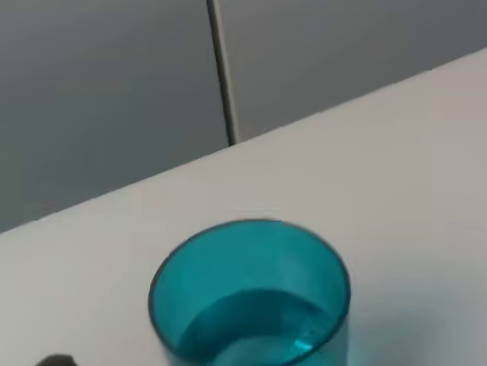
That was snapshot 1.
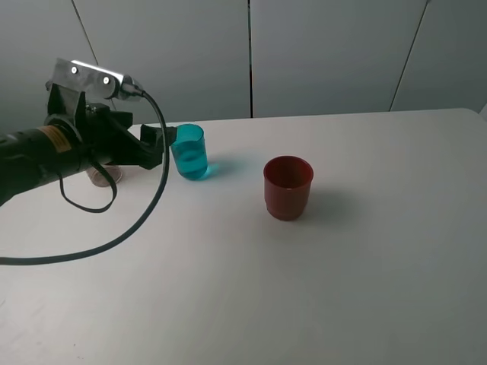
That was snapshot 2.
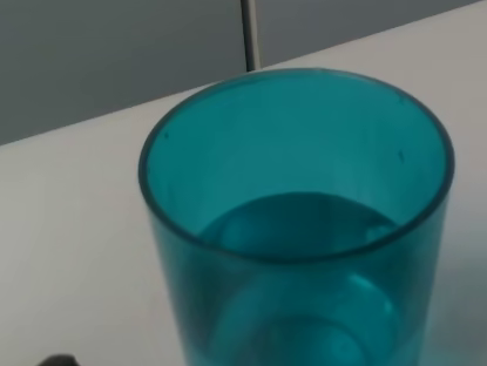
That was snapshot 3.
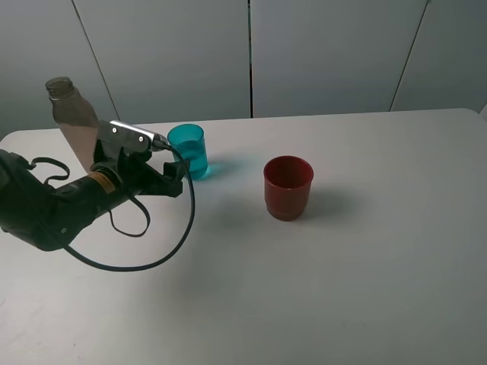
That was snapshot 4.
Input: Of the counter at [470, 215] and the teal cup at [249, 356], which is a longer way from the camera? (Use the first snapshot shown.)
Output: counter
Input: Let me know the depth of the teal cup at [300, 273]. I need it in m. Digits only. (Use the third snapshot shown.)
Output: 0.143
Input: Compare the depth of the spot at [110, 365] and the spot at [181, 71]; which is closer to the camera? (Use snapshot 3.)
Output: spot at [110, 365]
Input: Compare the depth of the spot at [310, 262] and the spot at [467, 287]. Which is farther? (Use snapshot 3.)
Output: spot at [467, 287]
